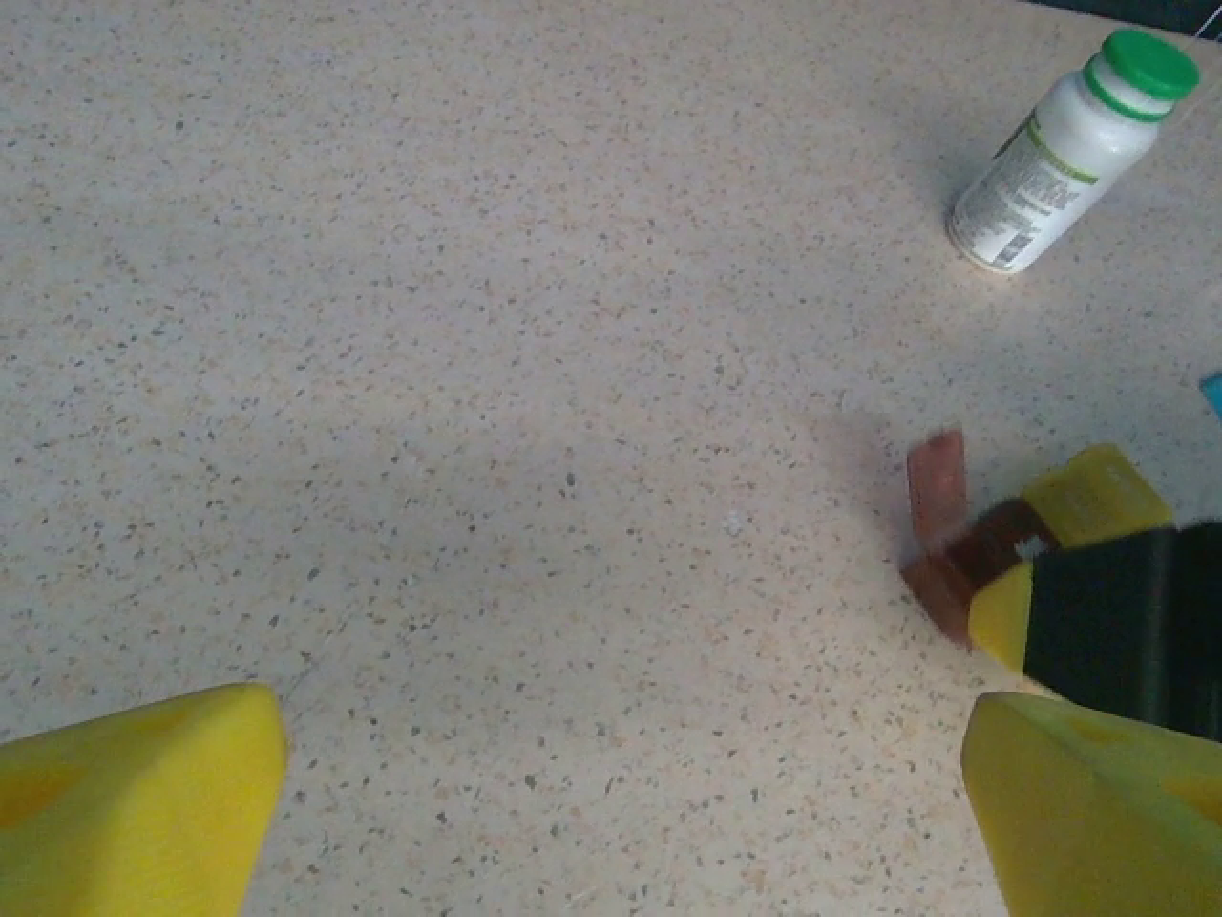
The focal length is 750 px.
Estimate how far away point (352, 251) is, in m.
0.31
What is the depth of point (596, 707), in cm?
24.3
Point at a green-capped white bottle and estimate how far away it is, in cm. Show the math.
Location: (1060, 146)
Opposite edges: (1031, 111), (1108, 188)
Span in the image = sqrt((1108 - 1031)**2 + (188 - 111)**2) = 109 px
Real span ~ 4.9 cm
Depth = focal length * real span / span in the image = 750 * 4.9 / 109 = 33.7 cm
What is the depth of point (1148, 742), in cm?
7.5
